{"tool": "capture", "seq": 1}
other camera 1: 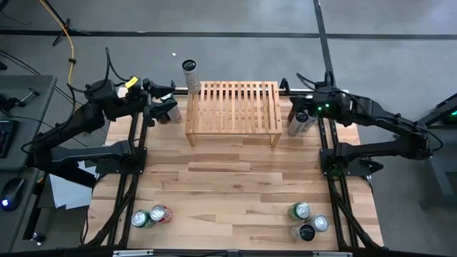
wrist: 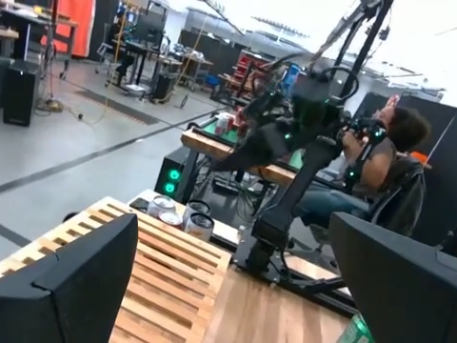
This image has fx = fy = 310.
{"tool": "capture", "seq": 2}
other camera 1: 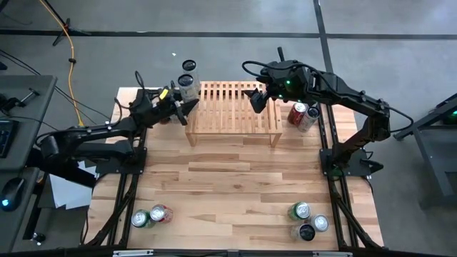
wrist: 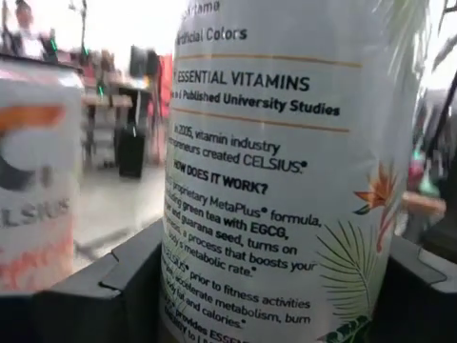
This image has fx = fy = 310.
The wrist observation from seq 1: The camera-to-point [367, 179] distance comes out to 1.90 meters.
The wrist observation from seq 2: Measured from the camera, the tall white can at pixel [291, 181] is 0.06 meters away.
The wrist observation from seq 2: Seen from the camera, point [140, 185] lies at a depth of 3.38 meters.
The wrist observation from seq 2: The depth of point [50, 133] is 0.12 meters.
